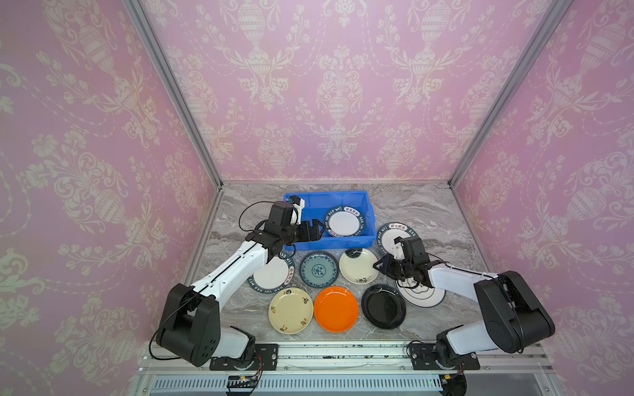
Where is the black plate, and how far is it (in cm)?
(383, 305), 104.9 cm
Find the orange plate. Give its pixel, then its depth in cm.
(336, 309), 83.0 cm
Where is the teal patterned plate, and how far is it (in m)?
(317, 269), 0.940 m
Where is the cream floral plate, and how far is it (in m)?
(289, 310), 0.840 m
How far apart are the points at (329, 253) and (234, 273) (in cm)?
52.2
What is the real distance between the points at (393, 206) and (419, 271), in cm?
48.8
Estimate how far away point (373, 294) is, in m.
0.854
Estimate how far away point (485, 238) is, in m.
1.046
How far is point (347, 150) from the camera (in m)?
1.126
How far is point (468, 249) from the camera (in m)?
0.995
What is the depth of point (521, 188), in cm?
85.3
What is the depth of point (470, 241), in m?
1.025
